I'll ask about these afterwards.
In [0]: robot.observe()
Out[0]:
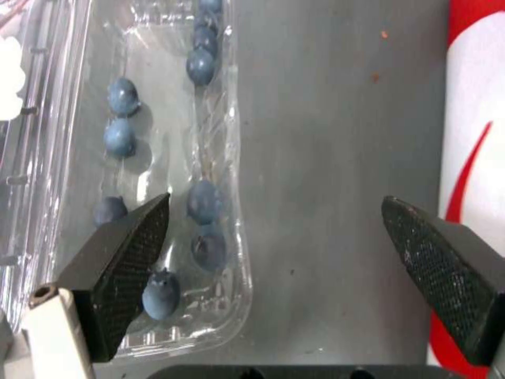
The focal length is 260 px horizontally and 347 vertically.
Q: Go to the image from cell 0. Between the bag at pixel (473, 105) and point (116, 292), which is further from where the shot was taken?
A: the bag at pixel (473, 105)
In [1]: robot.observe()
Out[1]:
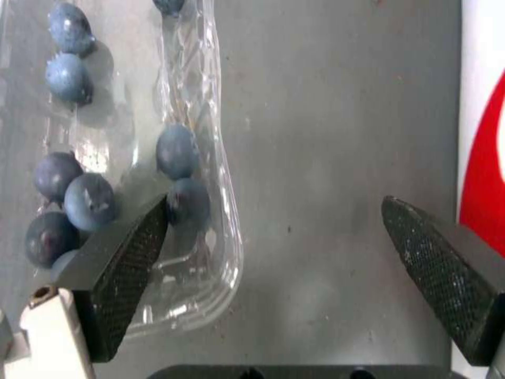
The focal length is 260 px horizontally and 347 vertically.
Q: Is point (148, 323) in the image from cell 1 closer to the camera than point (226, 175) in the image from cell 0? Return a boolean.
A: true
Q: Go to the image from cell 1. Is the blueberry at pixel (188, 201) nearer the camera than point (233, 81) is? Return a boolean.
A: true
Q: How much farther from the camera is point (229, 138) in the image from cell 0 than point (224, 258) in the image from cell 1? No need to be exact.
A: 6 cm
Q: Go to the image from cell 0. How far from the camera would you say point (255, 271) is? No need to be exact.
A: 16 cm
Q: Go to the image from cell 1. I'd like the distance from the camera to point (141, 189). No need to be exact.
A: 13 cm
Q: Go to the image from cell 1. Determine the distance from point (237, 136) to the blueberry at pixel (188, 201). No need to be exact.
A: 5 cm
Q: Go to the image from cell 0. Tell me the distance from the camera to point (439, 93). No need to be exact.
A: 21 cm
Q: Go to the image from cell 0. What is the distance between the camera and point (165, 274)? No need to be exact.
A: 14 cm
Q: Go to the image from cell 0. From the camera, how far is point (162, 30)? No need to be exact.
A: 21 cm
